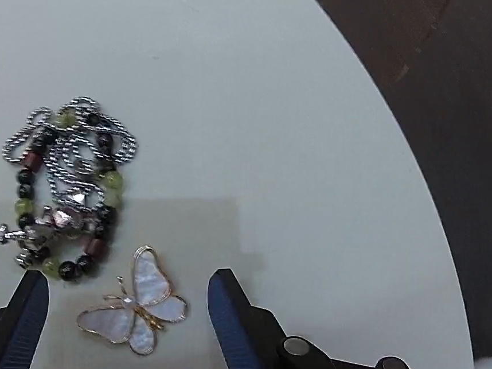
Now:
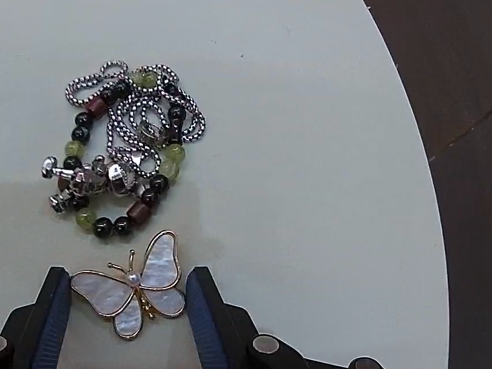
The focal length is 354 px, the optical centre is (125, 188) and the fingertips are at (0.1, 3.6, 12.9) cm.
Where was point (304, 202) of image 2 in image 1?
[261, 182]
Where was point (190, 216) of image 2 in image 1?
[153, 230]
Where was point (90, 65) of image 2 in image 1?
[17, 120]
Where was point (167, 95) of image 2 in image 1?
[90, 127]
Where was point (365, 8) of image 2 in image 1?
out of view
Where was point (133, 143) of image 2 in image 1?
[73, 183]
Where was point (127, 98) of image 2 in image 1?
[56, 143]
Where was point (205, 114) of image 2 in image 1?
[132, 132]
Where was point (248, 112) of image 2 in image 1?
[177, 112]
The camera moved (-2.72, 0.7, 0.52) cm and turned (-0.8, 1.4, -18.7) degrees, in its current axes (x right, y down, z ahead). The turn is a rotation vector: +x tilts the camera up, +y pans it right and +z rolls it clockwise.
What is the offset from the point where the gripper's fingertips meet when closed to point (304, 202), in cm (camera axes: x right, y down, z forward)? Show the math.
Same point in image 1: (261, 182)
Lens distortion: too large to triangulate
Depth ≈ 13.5 cm
Right of the camera ≈ 7.5 cm
Down from the camera ≈ 0.6 cm
From the fingertips = (right, down, depth) − fingertips = (7.5, 0.6, 13.5) − (0.1, 3.6, 12.9) = (7.4, -3.0, 0.6) cm
Would the fingertips close on that exact spot? no
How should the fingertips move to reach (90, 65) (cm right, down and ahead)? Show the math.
Same point in image 1: (17, 120)
Lens distortion: small
Without the rotation = (17, 120) rotated by (0.8, -1.4, 18.7) degrees = (36, 82)
Disparity in x = 36 − 90 = -54 px
Pixels from centre = 36 − 125 = -89 px
Depth = (focal length × move right − pixels from centre × move ahead) ÷ disparity = (354 × (-2.72) − (-89) × 0.52) ÷ (-54) = (-962.88 − (-46.28)) ÷ (-54) = -916.6 ÷ (-54) = 17.0 cm
Right of the camera ≈ -1.8 cm
Down from the camera ≈ -6.2 cm
From the fingertips = (right, down, depth) − fingertips = (-1.8, -6.2, 17.0) − (0.1, 3.6, 12.9) = (-1.9, -9.8, 4.1) cm
Would the fingertips close on that exact spot? no
